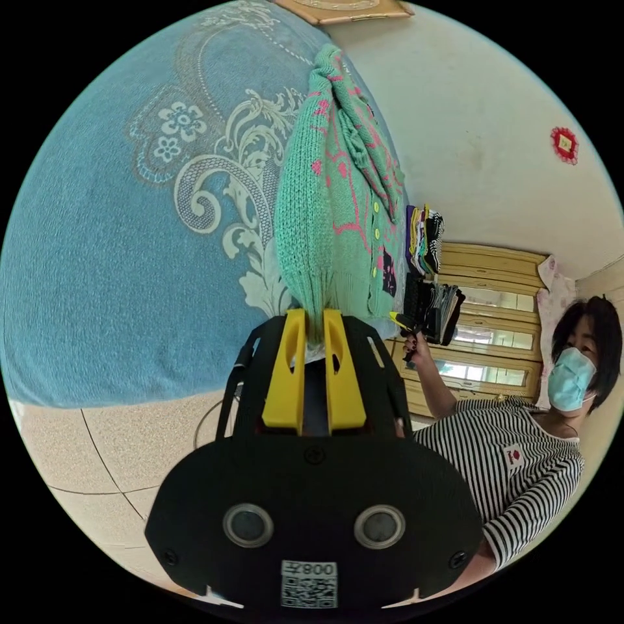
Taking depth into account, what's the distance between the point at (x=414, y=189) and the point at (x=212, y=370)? 66.5 inches.
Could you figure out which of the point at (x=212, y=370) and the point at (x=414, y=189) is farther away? The point at (x=414, y=189).
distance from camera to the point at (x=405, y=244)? 44.6 inches.
